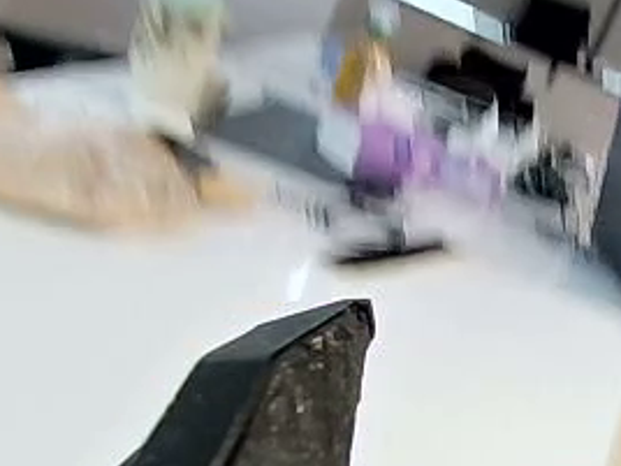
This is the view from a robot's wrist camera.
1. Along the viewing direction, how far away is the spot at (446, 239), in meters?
0.740 meters
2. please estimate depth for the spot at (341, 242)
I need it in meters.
0.645 meters
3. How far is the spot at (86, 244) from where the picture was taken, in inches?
20.0 inches
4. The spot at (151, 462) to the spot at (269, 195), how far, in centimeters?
63.9 centimeters
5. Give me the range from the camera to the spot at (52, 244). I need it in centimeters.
49.7 centimeters
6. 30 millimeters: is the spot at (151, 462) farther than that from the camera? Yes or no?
yes
